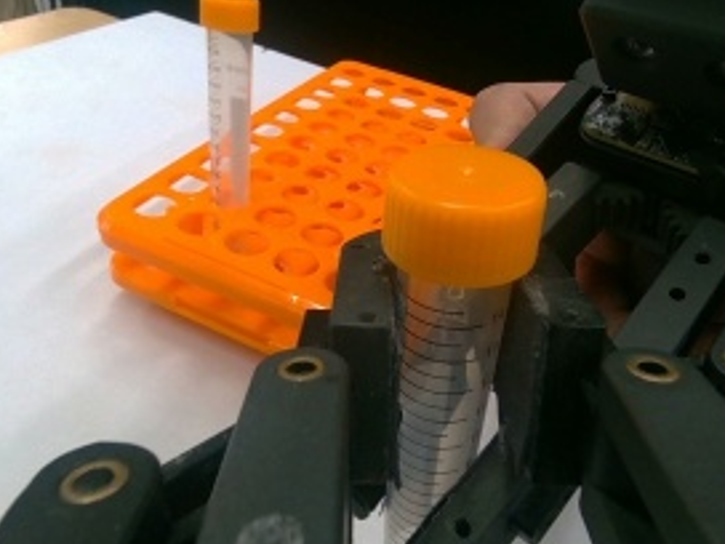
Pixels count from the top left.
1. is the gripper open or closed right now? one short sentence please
it's closed around a capped tube.
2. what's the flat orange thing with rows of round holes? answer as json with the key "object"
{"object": "test tube rack"}
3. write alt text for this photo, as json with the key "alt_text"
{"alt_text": "a black robot gripper holding a clear tube with an orange cap, with another tube standing in an orange rack on a white surface behind it"}
4. Edge to edge, how wide is the orange cap at (462,214) in cm?
2.2 cm wide.
